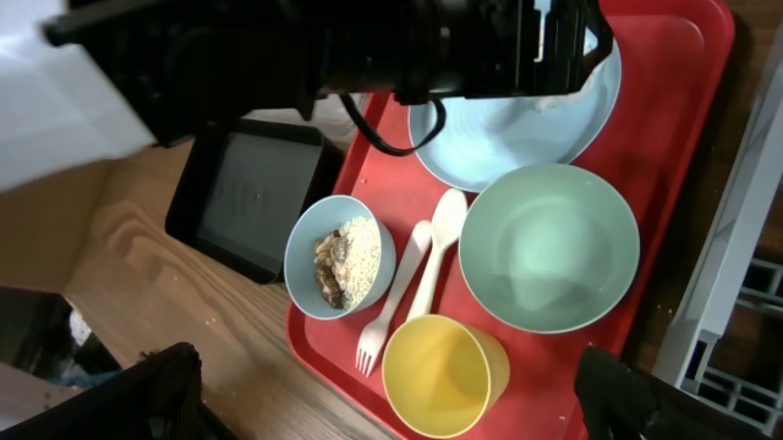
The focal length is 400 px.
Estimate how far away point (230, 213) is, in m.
0.555
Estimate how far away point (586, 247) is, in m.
0.299
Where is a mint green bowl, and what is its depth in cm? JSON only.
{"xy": [551, 231], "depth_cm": 31.5}
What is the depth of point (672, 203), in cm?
26.7
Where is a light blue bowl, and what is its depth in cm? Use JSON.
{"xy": [338, 208], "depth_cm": 40.3}
